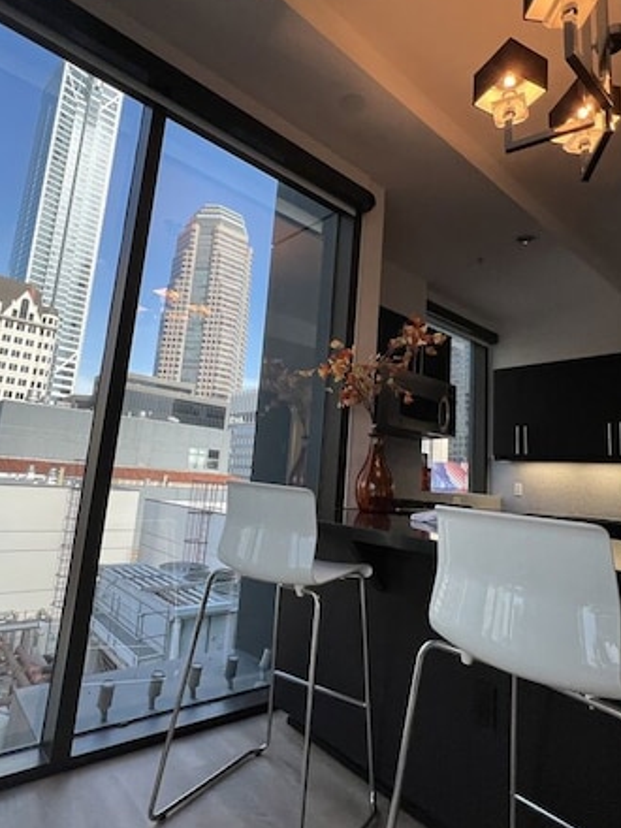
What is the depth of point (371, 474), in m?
2.26
